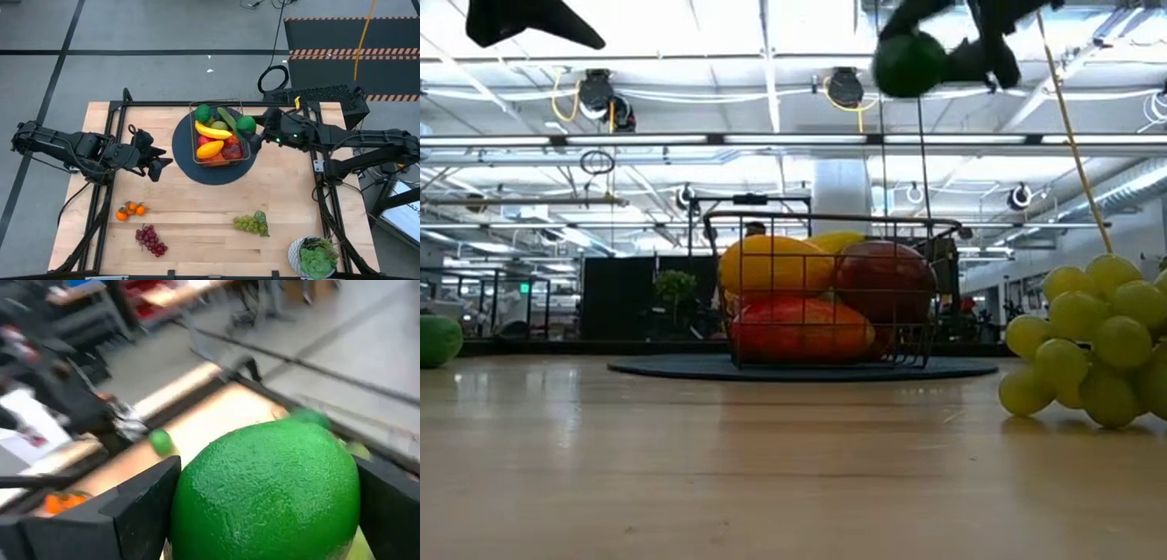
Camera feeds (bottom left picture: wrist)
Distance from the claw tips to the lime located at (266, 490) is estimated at 3.5 cm.
